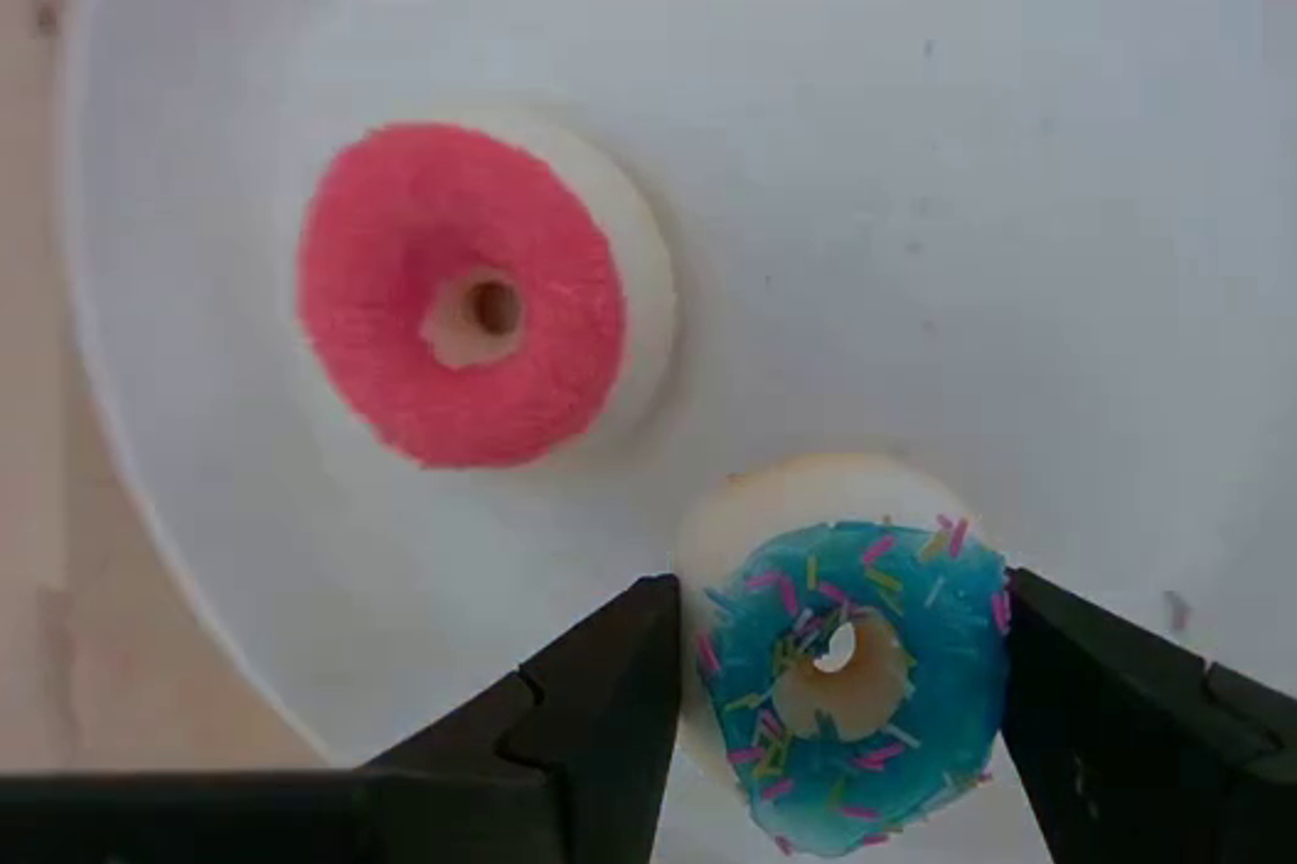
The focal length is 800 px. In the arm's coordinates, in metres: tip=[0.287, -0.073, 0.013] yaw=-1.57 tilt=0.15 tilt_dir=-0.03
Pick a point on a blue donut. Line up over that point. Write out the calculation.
Blue donut: at (889, 579)
Going straight down, the gripper lands at: (825, 589)
Error right in the image ≈ 0.005 m
Error up in the image ≈ 0.007 m
Image right, in the arm's axes = (cos(yaw), sin(yaw)) = (cos(-1.57), sin(-1.57)) = (0.001, -1.000)
Image up, in the arm's axes = (-sin(yaw), cos(yaw)) = (1.000, 0.001)
Move = error right * image right + error up * image up = 0.005 * (0.001, -1.000) + 0.007 * (1.000, 0.001) = (0.007, -0.005) m
New position = tip + move = (0.287, -0.073) + (0.007, -0.005) = (0.294, -0.078) m
Distance to move = sqrt(0.007^2 + (-0.005)^2) = 0.009 m
Lined up before moving (within 0.02 m)? 0.009 < 0.02, so yes
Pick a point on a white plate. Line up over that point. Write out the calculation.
White plate: at (1098, 242)
Going straight down, the gripper lands at: (825, 589)
Error right in the image ≈ 0.040 m
Error up in the image ≈ 0.047 m
Image right, in the arm's axes = (cos(yaw), sin(yaw)) = (cos(-1.57), sin(-1.57)) = (0.001, -1.000)
Image up, in the arm's axes = (-sin(yaw), cos(yaw)) = (1.000, 0.001)
Move = error right * image right + error up * image up = 0.040 * (0.001, -1.000) + 0.047 * (1.000, 0.001) = (0.047, -0.040) m
New position = tip + move = (0.287, -0.073) + (0.047, -0.040) = (0.334, -0.113) m
Distance to move = sqrt(0.047^2 + (-0.040)^2) = 0.062 m
Lined up before moving (within 0.02 m)? 0.062 >= 0.02, so no
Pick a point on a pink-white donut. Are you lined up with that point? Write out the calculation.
Pink-white donut: at (486, 284)
Going straight down, the gripper lands at: (825, 589)
Error right in the image ≈ -0.046 m
Error up in the image ≈ 0.041 m
Image right, in the arm's axes = (cos(yaw), sin(yaw)) = (cos(-1.57), sin(-1.57)) = (0.001, -1.000)
Image up, in the arm's axes = (-sin(yaw), cos(yaw)) = (1.000, 0.001)
Move = error right * image right + error up * image up = -0.046 * (0.001, -1.000) + 0.041 * (1.000, 0.001) = (0.041, 0.046) m
New position = tip + move = (0.287, -0.073) + (0.041, 0.046) = (0.328, -0.027) m
Distance to move = sqrt(0.041^2 + 0.046^2) = 0.062 m
Lined up (within 0.02 m)? 0.062 >= 0.02, so no
